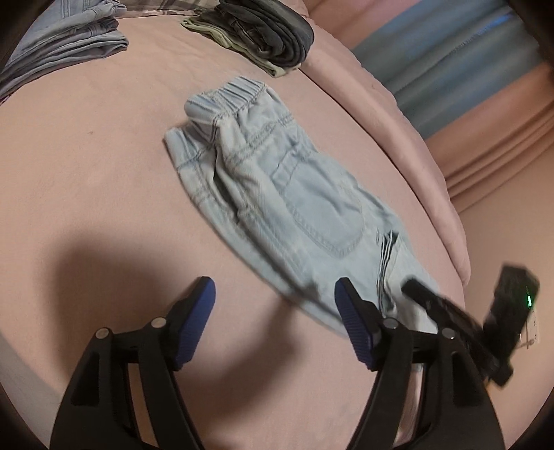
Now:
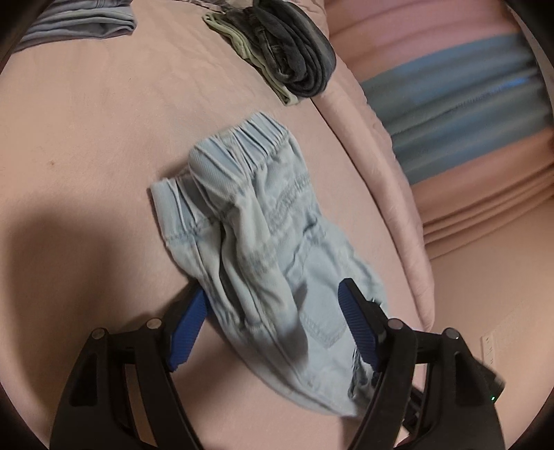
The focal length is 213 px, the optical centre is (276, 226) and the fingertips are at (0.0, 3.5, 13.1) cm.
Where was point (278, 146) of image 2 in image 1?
[257, 95]
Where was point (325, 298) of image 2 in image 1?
[324, 211]
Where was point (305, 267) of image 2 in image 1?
[295, 178]
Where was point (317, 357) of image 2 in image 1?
[325, 264]
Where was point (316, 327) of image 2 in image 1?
[319, 235]
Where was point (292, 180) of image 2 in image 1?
[275, 119]
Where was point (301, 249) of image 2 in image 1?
[285, 161]
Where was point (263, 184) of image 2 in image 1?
[245, 119]
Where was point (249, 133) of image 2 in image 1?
[231, 90]
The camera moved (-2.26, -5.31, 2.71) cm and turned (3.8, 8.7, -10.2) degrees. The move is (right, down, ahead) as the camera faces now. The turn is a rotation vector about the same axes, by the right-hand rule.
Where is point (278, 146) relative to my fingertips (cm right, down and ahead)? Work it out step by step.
Match in image 1: (257, 95)
Lens distortion: too large to triangulate
Depth by eye ~ 13.3 cm
Right of the camera ~ 0.2 cm
Down from the camera ~ -5.2 cm
From the fingertips = (right, down, depth) - fingertips = (0.2, -5.2, 13.3) - (0.0, 3.5, 13.1) = (0.2, -8.7, 0.2) cm
If I closed now, would that point be between the fingertips? no
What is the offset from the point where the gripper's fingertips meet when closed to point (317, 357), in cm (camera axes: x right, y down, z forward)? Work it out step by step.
Match in image 1: (325, 264)
Lens distortion: too large to triangulate
Depth by eye ~ 13.3 cm
Right of the camera ~ 3.0 cm
Down from the camera ~ 9.7 cm
From the fingertips = (right, down, depth) - fingertips = (3.0, 9.7, 13.3) - (0.0, 3.5, 13.1) = (3.0, 6.2, 0.2) cm
If I closed now, would that point be between the fingertips? no
